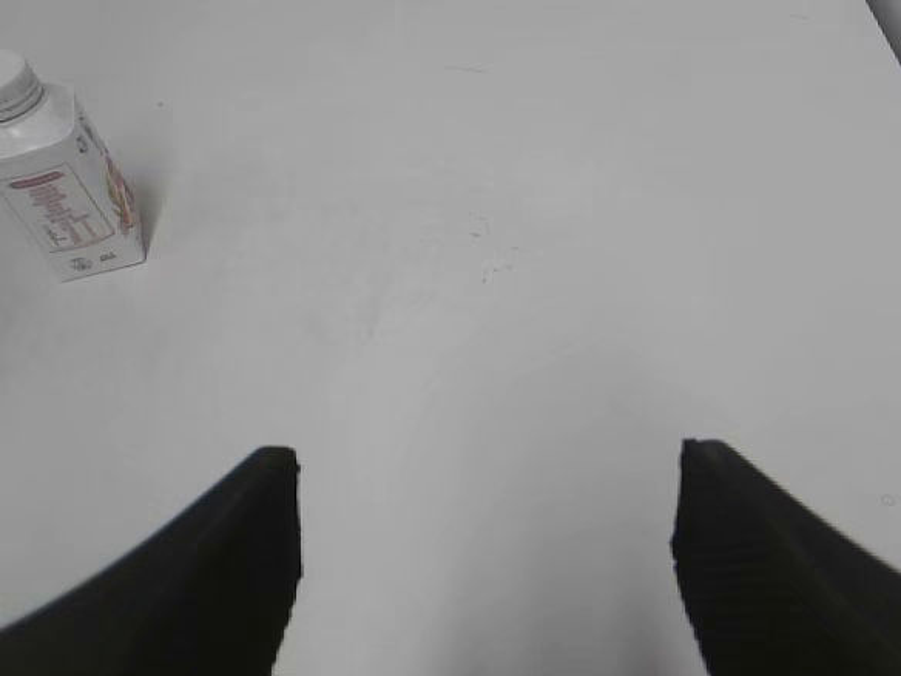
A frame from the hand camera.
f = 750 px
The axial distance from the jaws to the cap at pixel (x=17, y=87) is 0.292 metres.
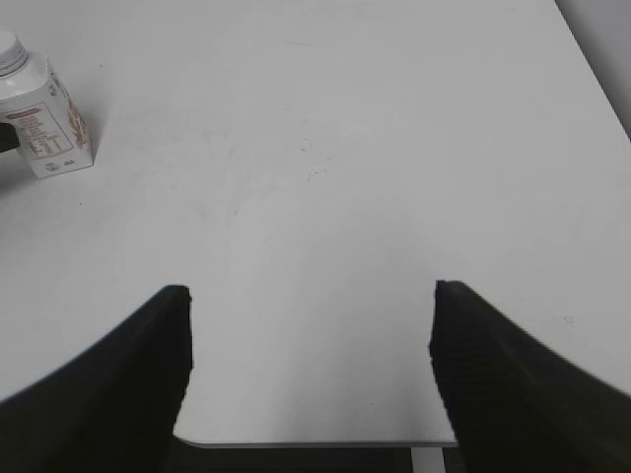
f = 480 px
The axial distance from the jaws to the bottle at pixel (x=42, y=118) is 0.297 metres.
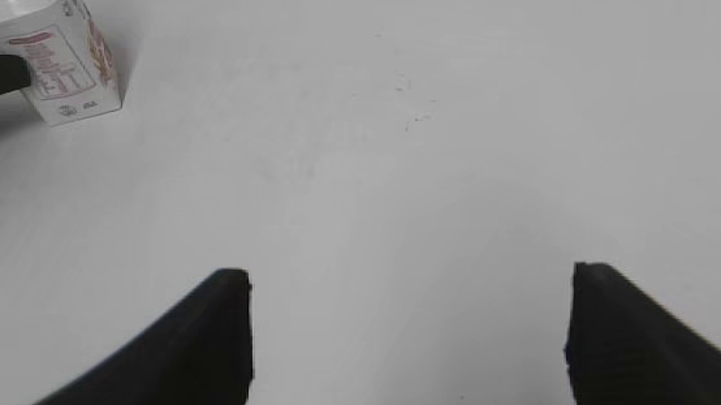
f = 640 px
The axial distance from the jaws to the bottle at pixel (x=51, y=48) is 0.296 metres.
